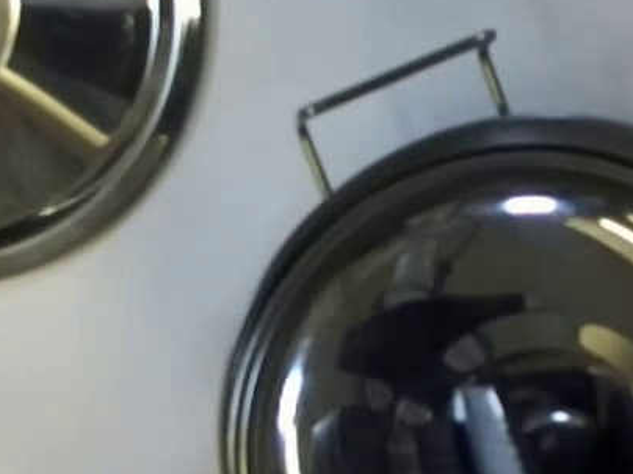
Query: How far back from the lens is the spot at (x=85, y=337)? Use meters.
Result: Roughly 0.22 m from the viewpoint.
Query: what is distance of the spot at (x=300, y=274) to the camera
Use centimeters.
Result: 18 cm or so.
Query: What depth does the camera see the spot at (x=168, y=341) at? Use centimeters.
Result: 22 cm or so.
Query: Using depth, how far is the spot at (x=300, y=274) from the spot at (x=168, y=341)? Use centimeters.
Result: It comes to 5 cm.
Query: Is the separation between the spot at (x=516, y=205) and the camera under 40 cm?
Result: yes
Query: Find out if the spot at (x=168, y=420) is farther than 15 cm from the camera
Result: yes
